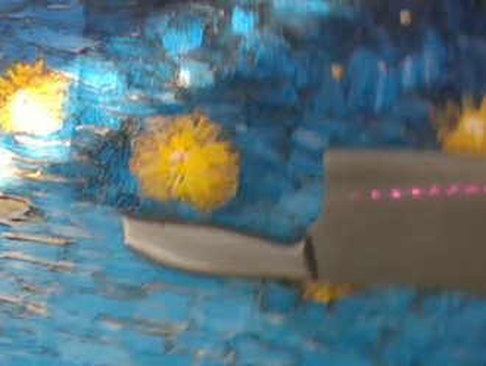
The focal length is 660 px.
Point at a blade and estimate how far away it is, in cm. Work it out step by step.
Pixel: (439, 222)
Opposite edges: (445, 288), (463, 158)
Apparent size = sqrt((463 - 445)**2 + (288 - 158)**2) = 131 px
True size ~ 8.1 cm
Depth = focal length * true size / apparent size = 660 * 8.1 / 131 = 40.8 cm
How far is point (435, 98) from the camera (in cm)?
41.3
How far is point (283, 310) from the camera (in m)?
0.42
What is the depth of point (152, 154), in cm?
41.6
